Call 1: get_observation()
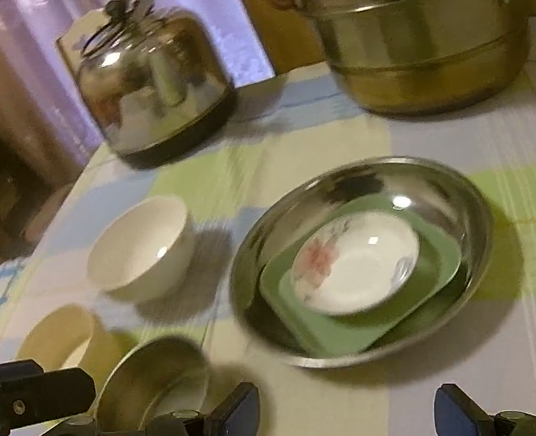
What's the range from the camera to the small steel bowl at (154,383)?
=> Estimated at 37.2 centimeters.
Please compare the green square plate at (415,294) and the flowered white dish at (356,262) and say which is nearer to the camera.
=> It's the green square plate.
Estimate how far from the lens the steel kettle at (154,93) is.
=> I'd estimate 63.1 centimeters.
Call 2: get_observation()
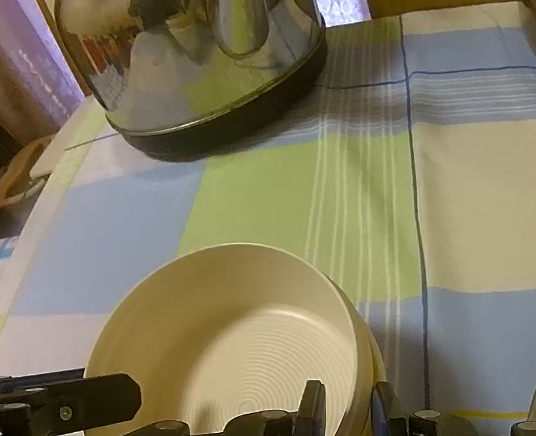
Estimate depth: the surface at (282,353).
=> Maybe 18.4 centimeters.
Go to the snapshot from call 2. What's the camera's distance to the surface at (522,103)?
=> Looks like 31.9 centimeters.
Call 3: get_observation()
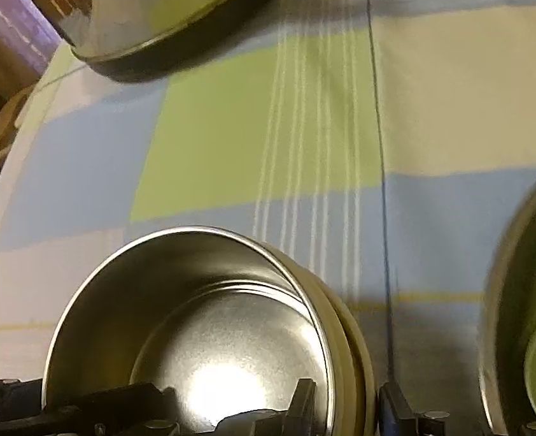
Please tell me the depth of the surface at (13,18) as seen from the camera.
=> Somewhere near 147.3 centimeters.
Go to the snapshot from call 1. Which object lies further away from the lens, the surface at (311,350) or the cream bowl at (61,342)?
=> The cream bowl at (61,342), it's more distant.
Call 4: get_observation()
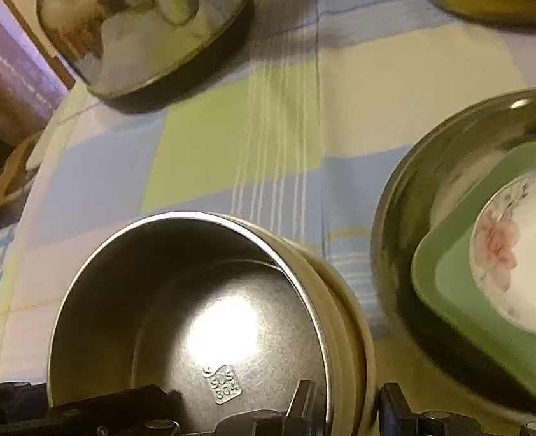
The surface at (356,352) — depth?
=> It's 12.4 centimeters away.
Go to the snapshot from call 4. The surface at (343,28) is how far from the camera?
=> About 45.3 centimeters.
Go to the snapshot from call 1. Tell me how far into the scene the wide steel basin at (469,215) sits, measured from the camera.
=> That's 33.3 centimeters.
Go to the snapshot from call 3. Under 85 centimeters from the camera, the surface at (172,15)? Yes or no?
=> yes
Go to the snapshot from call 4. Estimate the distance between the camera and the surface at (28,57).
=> I'd say 160.0 centimeters.
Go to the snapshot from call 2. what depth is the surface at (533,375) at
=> About 19.6 centimeters from the camera.
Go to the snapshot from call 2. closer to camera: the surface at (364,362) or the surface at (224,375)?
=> The surface at (364,362) is closer to the camera.
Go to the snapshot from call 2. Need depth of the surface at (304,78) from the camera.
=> The surface at (304,78) sits about 39.7 centimeters away.
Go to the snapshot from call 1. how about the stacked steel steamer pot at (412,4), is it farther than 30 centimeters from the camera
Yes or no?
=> yes
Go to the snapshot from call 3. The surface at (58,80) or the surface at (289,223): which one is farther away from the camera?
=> It's the surface at (58,80).
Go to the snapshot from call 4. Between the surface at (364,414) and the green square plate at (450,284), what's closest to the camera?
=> Pretty sure it's the surface at (364,414).
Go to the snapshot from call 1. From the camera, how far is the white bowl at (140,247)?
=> 49.9 centimeters or so.
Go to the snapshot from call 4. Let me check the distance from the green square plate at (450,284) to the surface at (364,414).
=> I get 15.5 centimeters.
